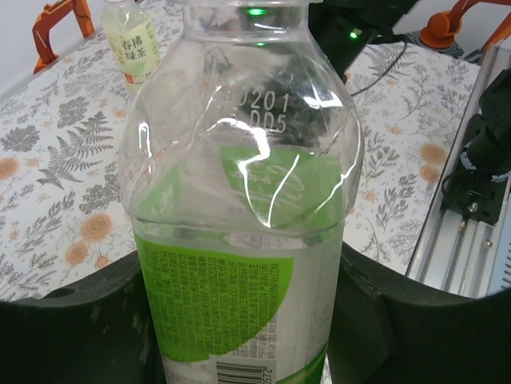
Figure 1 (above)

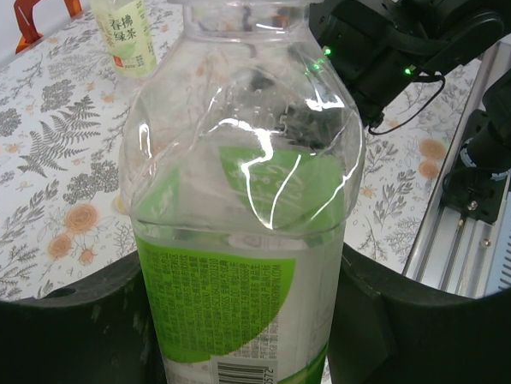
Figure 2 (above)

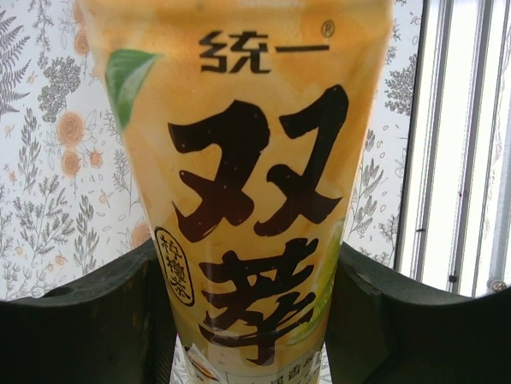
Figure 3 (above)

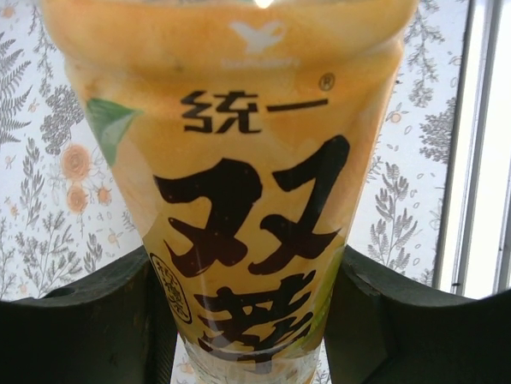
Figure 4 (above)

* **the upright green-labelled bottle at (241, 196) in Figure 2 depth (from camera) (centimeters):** 7
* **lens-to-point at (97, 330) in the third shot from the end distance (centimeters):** 6
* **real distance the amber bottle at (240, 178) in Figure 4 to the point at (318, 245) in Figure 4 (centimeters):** 3
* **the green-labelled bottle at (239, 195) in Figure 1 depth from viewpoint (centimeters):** 7
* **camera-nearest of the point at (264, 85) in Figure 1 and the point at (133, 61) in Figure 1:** point at (264, 85) in Figure 1
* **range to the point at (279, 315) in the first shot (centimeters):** 8
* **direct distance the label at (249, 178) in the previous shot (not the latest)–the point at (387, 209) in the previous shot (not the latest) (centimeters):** 28
